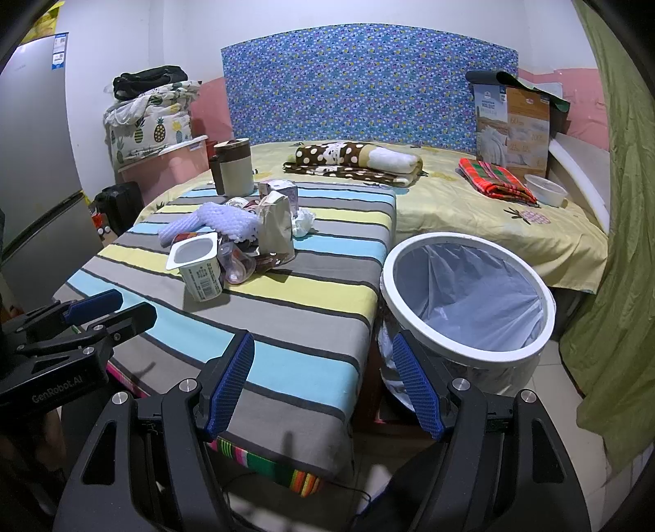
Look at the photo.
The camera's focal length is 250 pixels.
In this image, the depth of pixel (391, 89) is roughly 1.171 m.
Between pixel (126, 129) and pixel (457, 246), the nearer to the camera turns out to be pixel (457, 246).
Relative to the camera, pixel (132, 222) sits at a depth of 1.044 m.
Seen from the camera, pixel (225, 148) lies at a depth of 0.489 m.
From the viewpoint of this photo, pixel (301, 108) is 1.369 m away.
